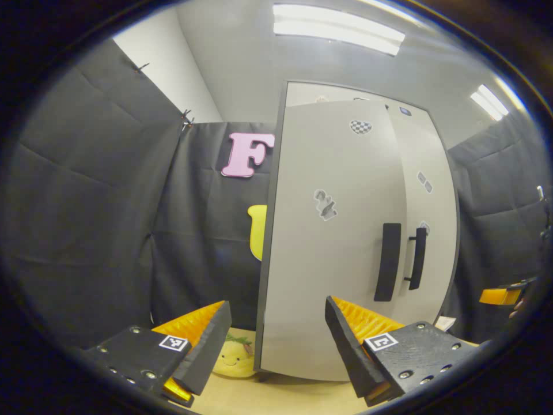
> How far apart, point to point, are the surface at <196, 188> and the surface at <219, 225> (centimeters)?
29.9 centimeters
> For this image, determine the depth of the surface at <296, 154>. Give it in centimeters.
41.9 centimeters
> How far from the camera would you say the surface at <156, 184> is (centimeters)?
94.1 centimeters
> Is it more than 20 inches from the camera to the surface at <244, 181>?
yes
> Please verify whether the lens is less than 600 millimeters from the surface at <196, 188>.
no
